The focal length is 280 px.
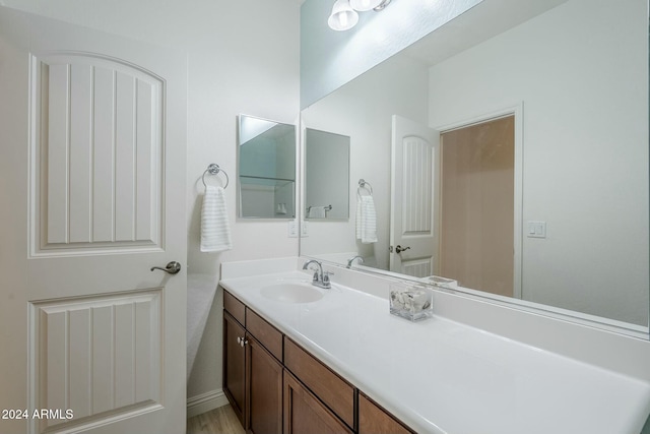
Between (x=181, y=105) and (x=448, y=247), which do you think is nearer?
(x=448, y=247)

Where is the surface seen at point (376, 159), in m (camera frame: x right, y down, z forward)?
(0.27, -0.30, 1.47)

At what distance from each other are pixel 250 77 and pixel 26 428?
2.01 meters

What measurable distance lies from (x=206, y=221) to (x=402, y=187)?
1.05 meters

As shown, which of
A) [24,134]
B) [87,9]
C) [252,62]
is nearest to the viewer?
[24,134]

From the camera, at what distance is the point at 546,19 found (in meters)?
0.87

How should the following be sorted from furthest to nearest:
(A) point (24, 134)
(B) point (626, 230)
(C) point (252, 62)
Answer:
1. (C) point (252, 62)
2. (A) point (24, 134)
3. (B) point (626, 230)

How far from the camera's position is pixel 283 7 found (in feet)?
6.31

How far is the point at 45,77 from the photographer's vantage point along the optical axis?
1168 mm

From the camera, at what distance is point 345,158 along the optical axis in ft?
5.60

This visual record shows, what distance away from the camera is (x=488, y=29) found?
3.29ft

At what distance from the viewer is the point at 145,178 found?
1.35 metres

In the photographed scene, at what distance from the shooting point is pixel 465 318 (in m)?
0.98

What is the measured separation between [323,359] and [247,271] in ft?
3.61

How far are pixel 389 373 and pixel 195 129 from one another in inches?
61.9

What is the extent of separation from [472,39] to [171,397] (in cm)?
209

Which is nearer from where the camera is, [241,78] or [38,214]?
[38,214]

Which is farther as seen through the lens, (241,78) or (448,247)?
(241,78)

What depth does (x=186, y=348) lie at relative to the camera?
155cm

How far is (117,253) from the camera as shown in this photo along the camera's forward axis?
1292mm

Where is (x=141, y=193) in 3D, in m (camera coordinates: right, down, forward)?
(-0.87, -0.11, 1.34)

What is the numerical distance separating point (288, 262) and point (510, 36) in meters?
1.61

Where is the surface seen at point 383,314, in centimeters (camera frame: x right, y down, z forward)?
(23, 38, 108)
